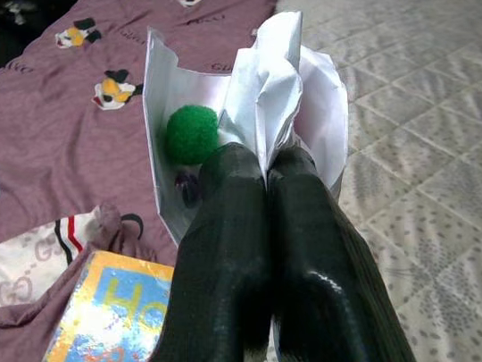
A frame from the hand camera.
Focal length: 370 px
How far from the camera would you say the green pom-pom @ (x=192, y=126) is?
Close to 10.2 cm.

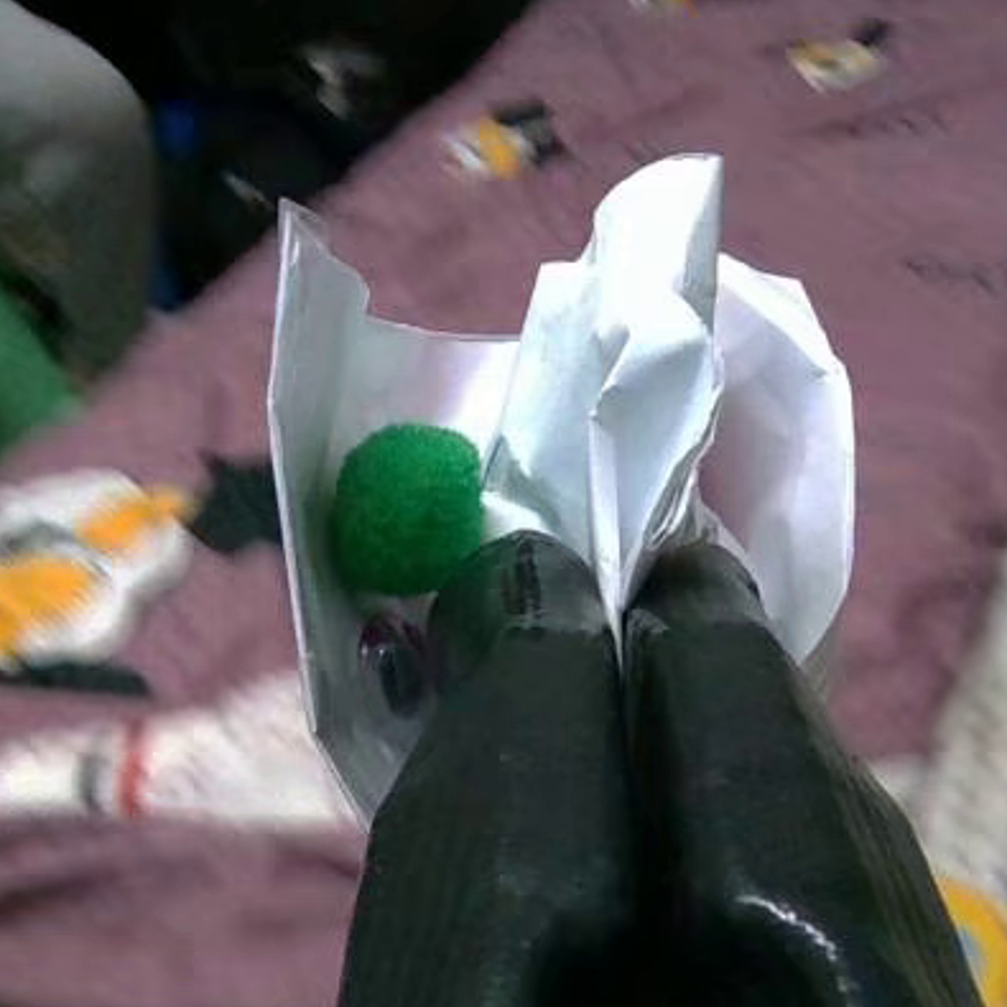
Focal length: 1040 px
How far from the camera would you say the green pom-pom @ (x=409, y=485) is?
Close to 10.4 cm.

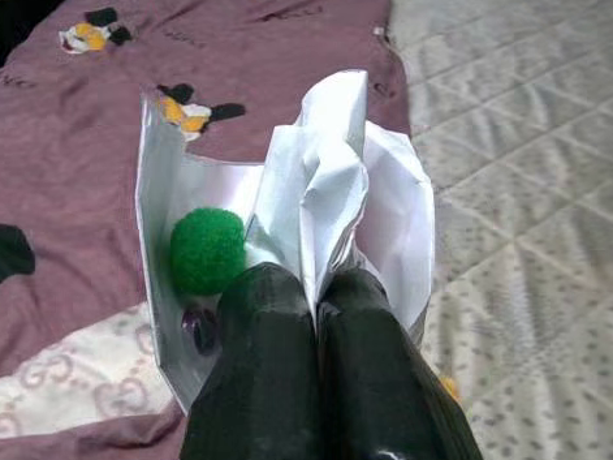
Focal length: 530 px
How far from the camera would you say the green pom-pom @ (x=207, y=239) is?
Close to 10.2 cm.

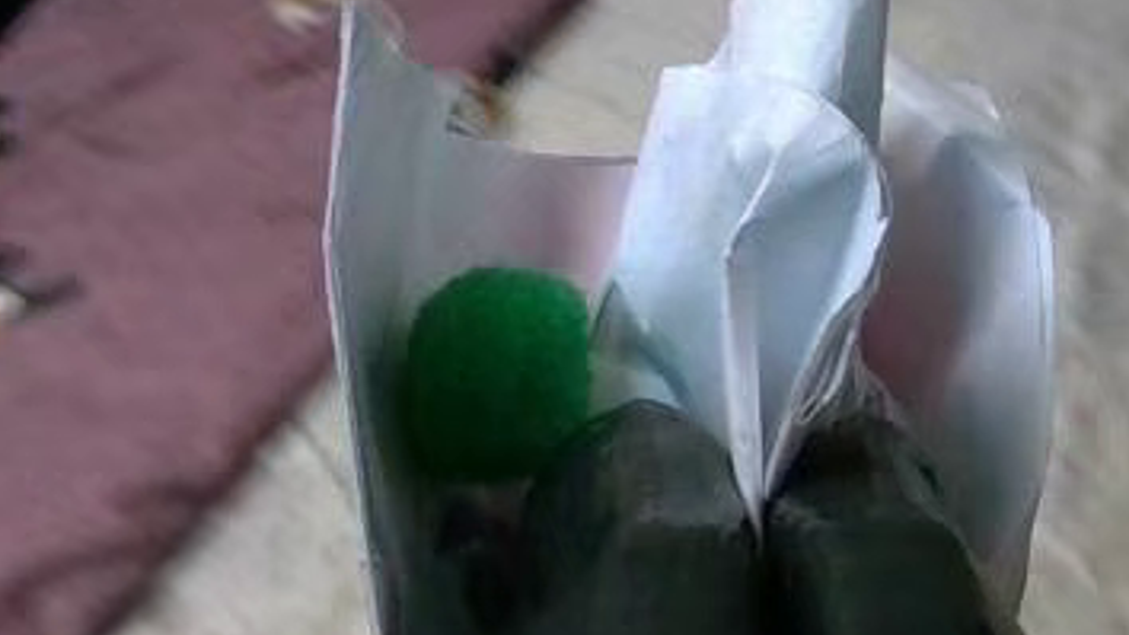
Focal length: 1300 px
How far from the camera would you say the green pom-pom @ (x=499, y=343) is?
Close to 9.8 cm.

